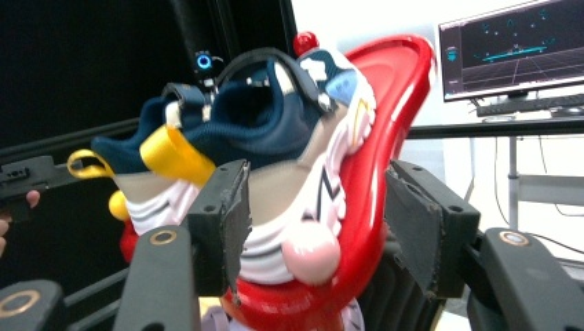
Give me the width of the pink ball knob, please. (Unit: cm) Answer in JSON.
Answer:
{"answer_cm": 3}
